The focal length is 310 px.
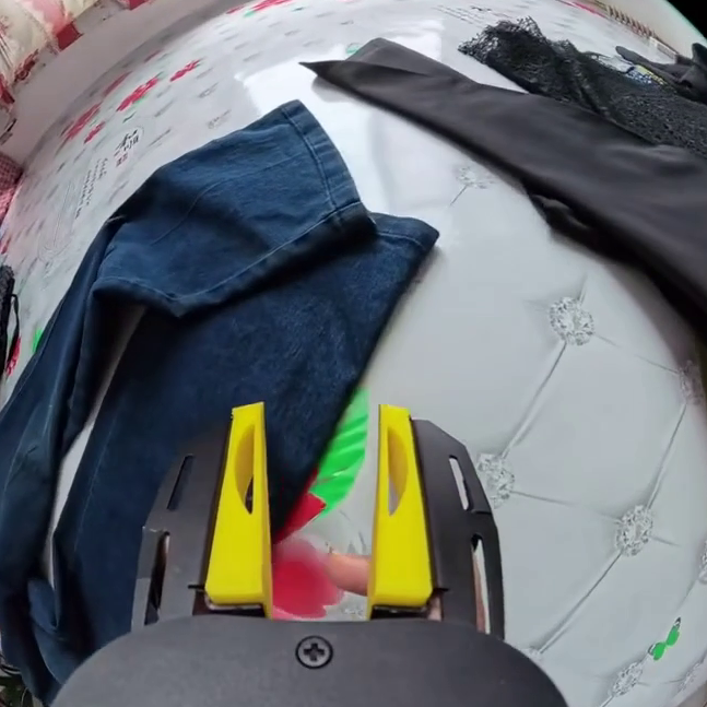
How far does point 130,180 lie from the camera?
348mm

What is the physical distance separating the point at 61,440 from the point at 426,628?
371 mm

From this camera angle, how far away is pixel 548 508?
0.144 meters

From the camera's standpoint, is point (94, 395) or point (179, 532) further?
point (94, 395)

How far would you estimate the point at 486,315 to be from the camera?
185mm

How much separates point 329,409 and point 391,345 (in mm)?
54

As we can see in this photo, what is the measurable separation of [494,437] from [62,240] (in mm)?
666

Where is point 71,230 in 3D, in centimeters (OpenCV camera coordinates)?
(-46.2, -24.6, 37.0)

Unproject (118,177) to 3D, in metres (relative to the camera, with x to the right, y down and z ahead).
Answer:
(-0.355, -0.310, 0.368)

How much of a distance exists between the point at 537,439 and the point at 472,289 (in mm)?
98

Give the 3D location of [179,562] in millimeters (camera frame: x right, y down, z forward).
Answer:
(-39, 47, 51)

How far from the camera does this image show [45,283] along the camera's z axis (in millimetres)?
349

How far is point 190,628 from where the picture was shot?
0.112ft

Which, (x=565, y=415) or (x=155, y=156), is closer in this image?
(x=565, y=415)

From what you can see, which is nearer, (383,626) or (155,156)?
(383,626)

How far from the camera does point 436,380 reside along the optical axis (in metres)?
0.179

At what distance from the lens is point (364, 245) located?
20.5 cm

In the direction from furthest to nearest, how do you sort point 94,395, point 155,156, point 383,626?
point 155,156 > point 94,395 > point 383,626

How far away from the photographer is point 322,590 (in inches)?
5.94

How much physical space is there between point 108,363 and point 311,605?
273mm

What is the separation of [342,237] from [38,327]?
487 millimetres

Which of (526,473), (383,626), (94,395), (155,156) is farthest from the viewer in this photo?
(155,156)

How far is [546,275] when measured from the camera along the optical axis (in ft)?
0.609
